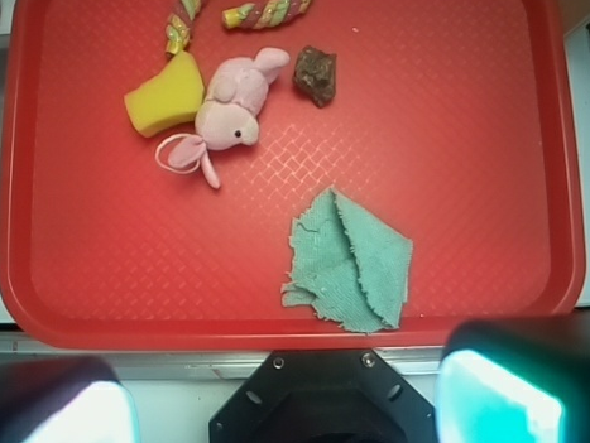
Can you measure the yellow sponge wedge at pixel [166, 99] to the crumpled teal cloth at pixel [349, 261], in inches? 6.4in
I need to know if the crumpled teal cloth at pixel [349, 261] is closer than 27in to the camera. yep
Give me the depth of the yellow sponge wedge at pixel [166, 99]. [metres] 0.271m
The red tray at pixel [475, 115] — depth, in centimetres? 30.9cm
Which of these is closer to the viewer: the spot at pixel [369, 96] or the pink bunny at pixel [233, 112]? the pink bunny at pixel [233, 112]
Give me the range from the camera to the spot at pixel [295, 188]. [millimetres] 297mm
